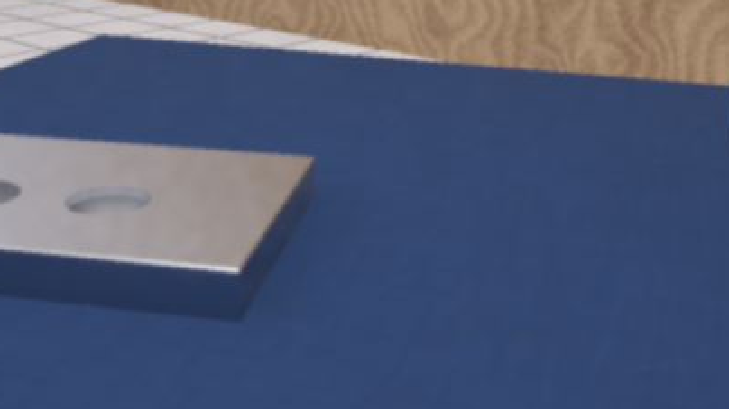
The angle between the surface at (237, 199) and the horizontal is 0 deg.
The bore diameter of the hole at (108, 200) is 0.024 m.
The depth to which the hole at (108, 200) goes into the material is 0.003 m.
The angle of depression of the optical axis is 21 deg.
